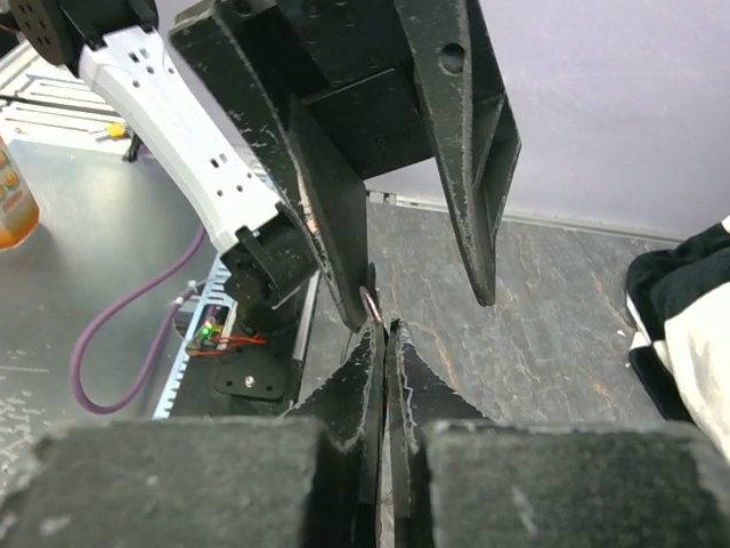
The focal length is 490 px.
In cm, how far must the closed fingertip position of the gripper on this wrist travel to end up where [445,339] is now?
43.1

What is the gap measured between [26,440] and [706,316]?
0.672 meters

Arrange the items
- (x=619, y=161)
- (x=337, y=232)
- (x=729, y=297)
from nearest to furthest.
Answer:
(x=337, y=232)
(x=729, y=297)
(x=619, y=161)

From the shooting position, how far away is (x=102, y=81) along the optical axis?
41.0 cm

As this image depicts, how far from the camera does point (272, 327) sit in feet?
1.719

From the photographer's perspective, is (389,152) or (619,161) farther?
(619,161)

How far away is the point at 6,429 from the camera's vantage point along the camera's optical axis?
45.5cm

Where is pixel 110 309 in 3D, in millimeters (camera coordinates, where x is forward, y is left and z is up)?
(532, 267, -38)

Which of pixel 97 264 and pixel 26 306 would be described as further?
pixel 97 264

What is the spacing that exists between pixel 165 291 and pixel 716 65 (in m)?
0.733

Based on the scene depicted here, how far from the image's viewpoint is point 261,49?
0.172 meters

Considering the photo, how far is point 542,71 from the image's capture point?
2.072 ft

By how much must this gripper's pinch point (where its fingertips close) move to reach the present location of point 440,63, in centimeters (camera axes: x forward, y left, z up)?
(0.0, -1.6, 8.2)

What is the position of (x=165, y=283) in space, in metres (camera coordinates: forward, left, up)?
(0.581, 0.229, -0.011)

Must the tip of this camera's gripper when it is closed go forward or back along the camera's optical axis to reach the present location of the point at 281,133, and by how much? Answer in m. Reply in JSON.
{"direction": "forward", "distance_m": 0.023}

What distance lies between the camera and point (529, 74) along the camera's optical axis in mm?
636

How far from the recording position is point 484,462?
31 millimetres

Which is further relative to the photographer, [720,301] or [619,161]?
[619,161]

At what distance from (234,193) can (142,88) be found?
4.31 inches

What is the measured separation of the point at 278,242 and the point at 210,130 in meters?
0.114

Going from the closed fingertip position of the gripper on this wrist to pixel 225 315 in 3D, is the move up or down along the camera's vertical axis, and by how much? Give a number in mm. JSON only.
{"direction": "down", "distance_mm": 29}

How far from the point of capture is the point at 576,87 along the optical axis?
0.641 metres

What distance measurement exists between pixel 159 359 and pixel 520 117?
554mm

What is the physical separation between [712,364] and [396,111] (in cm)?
46.9

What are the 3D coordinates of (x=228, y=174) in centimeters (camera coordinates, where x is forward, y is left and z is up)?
(44.3, 12.0, 8.8)

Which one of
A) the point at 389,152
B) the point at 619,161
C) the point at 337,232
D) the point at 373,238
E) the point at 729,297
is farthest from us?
the point at 619,161

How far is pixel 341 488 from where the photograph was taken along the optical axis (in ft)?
0.157
